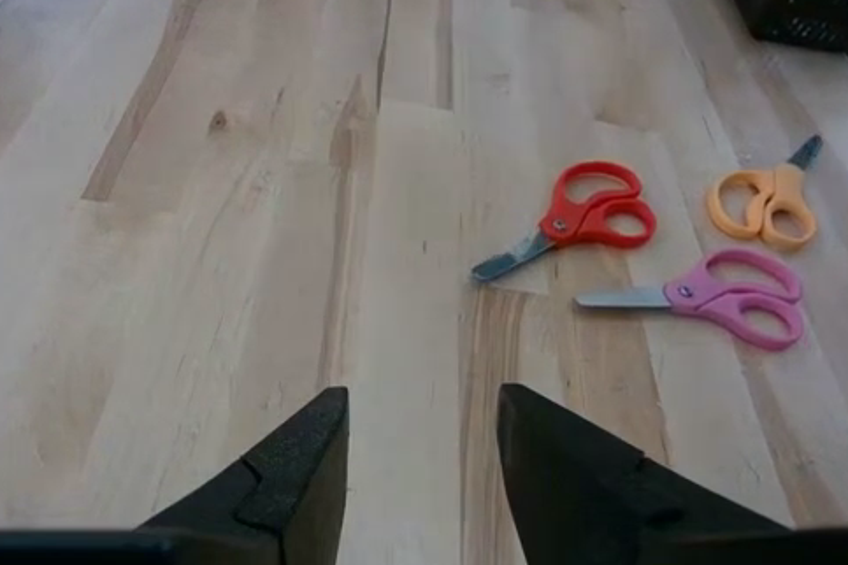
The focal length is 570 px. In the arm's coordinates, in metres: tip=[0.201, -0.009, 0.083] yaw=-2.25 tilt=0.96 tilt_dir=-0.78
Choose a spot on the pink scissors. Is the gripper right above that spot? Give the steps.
Pink scissors: pixel (697, 295)
Going straight down, the gripper lands at: (366, 531)
Gap right in the image ≈ 0.154 m
Gap up in the image ≈ 0.108 m
Image right, in the arm's axes = (cos(yaw), sin(yaw)) = (cos(-2.25), sin(-2.25)) = (-0.628, -0.778)
Image up, in the arm's axes = (-sin(yaw), cos(yaw)) = (0.778, -0.628)
Move = gap right × image right + gap up × image up = 0.154 × (-0.628, -0.778) + 0.108 × (0.778, -0.628) = (-0.013, -0.188) m
Target = tip + move = (0.201, -0.009) + (-0.013, -0.188) = (0.188, -0.197) m
Length of the move = √((-0.013)² + (-0.188)²) = 0.188 m
Lined up (within 0.02 m)? 0.188 ≥ 0.02, so no
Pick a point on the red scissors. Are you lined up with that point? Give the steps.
Red scissors: pixel (573, 223)
Going straight down, the gripper lands at: (366, 531)
Gap right in the image ≈ 0.101 m
Gap up in the image ≈ 0.146 m
Image right, in the arm's axes = (cos(yaw), sin(yaw)) = (cos(-2.25), sin(-2.25)) = (-0.628, -0.778)
Image up, in the arm's axes = (-sin(yaw), cos(yaw)) = (0.778, -0.628)
Move = gap right × image right + gap up × image up = 0.101 × (-0.628, -0.778) + 0.146 × (0.778, -0.628) = (0.050, -0.170) m
Target = tip + move = (0.201, -0.009) + (0.050, -0.170) = (0.251, -0.179) m
Length of the move = √(0.050² + (-0.170)²) = 0.177 m
Lined up (within 0.02 m)? 0.177 ≥ 0.02, so no
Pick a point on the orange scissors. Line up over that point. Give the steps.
Orange scissors: pixel (776, 183)
Going straight down, the gripper lands at: (366, 531)
Gap right in the image ≈ 0.234 m
Gap up in the image ≈ 0.194 m
Image right, in the arm's axes = (cos(yaw), sin(yaw)) = (cos(-2.25), sin(-2.25)) = (-0.628, -0.778)
Image up, in the arm's axes = (-sin(yaw), cos(yaw)) = (0.778, -0.628)
Move = gap right × image right + gap up × image up = 0.234 × (-0.628, -0.778) + 0.194 × (0.778, -0.628) = (0.004, -0.304) m
Target = tip + move = (0.201, -0.009) + (0.004, -0.304) = (0.205, -0.313) m
Length of the move = √(0.004² + (-0.304)²) = 0.304 m
Already lined up (within 0.02 m)? 0.304 ≥ 0.02, so no
